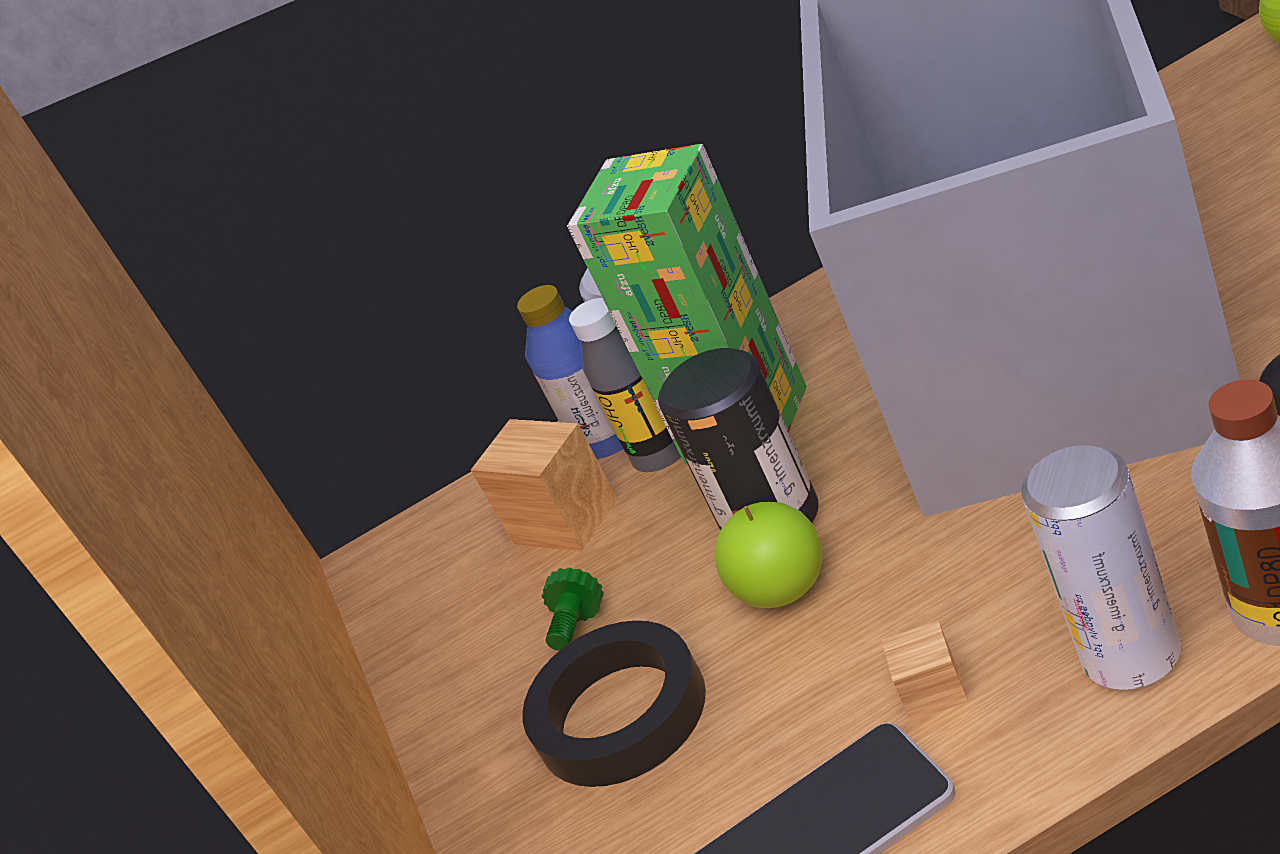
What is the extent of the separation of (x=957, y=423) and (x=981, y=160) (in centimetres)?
29.1

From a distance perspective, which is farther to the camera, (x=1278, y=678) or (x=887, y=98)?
(x=887, y=98)

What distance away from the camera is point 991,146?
1273 millimetres

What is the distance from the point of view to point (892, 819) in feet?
3.053

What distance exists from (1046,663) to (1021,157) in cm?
27.5

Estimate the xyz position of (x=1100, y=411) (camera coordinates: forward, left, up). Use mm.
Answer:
(1054, -270, 9)

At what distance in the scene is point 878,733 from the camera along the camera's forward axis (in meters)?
0.979

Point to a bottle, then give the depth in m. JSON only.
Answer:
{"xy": [621, 389], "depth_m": 1.212}

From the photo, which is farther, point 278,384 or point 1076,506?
point 278,384

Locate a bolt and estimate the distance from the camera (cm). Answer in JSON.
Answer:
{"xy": [569, 603], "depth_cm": 113.9}

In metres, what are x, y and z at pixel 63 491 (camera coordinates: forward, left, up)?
(0.653, 0.210, -0.023)

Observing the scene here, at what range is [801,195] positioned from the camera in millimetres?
2686

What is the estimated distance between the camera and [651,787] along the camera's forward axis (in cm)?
102.5

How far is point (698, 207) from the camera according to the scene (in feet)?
3.723

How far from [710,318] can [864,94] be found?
0.225 meters

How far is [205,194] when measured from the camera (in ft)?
11.773

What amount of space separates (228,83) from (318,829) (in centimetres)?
350.2

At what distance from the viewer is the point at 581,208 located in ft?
3.744
